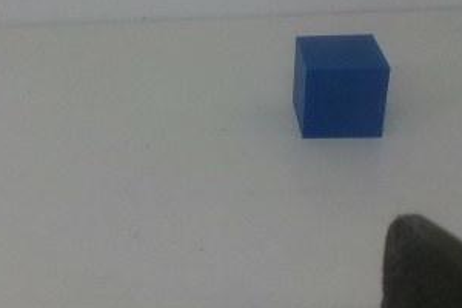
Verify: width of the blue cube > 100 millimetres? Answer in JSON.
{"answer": false}

